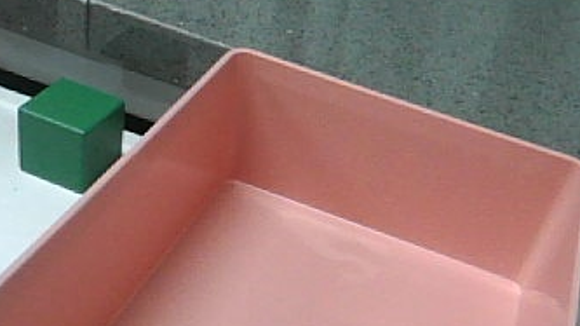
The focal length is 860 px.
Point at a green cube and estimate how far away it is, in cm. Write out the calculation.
Position in the image: (72, 126)
Edges: (52, 181), (86, 86)
Apparent size = √((86 - 52)² + (181 - 86)²) = 101 px
Real size ≈ 6.7 cm
Depth = focal length · real size / apparent size = 860 · 6.7 / 101 = 57.0 cm
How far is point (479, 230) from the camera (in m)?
0.561
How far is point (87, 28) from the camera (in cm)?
59.0
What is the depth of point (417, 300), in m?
0.538
